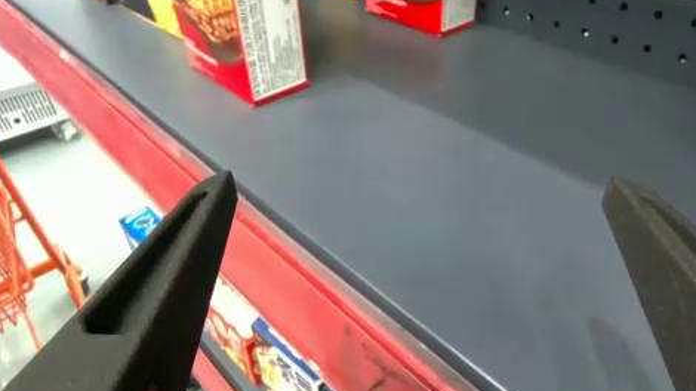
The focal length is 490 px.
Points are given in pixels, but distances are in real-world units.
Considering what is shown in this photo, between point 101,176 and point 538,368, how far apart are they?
5.697 feet

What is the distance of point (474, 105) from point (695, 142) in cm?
14.1

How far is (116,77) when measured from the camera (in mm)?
393

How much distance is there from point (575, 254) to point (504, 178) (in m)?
0.063

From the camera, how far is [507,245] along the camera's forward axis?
0.776 feet

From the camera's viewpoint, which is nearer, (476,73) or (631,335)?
(631,335)

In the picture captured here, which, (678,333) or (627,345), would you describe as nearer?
(678,333)

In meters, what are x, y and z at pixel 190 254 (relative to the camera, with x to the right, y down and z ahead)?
(-0.031, 0.012, 0.099)

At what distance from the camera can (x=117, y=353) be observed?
0.076 meters

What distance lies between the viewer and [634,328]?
19.7 cm

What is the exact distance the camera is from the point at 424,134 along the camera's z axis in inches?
12.24

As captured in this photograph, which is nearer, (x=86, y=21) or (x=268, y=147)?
(x=268, y=147)

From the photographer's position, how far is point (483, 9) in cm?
45.1

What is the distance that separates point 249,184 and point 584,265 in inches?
7.25

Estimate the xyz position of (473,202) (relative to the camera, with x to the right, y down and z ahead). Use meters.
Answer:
(0.069, 0.004, 0.260)

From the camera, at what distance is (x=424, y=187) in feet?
0.893

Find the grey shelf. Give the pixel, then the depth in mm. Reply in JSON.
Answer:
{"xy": [480, 205], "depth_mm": 259}

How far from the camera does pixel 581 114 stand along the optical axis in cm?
31.7
